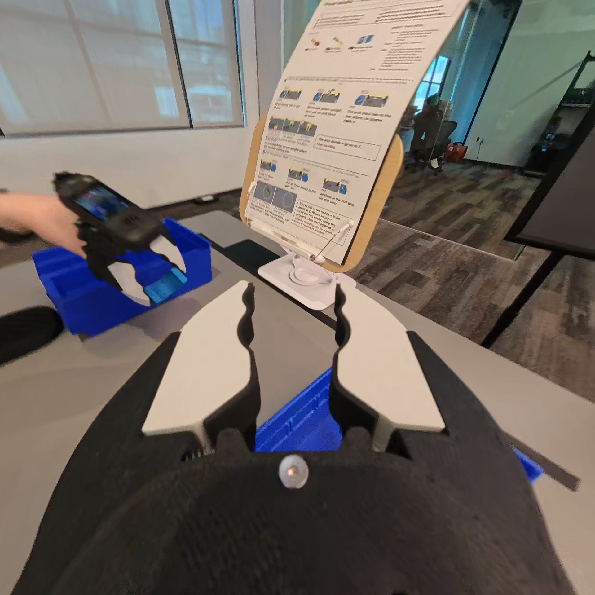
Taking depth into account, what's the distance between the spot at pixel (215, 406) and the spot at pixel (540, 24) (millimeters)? 7586
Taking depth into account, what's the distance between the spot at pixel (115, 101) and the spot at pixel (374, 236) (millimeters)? 2719
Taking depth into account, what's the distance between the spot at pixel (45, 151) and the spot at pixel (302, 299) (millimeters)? 2838
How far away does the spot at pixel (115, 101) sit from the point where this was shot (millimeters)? 2272
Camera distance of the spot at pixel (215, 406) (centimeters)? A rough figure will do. 7
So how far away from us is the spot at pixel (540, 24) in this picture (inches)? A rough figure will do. 169
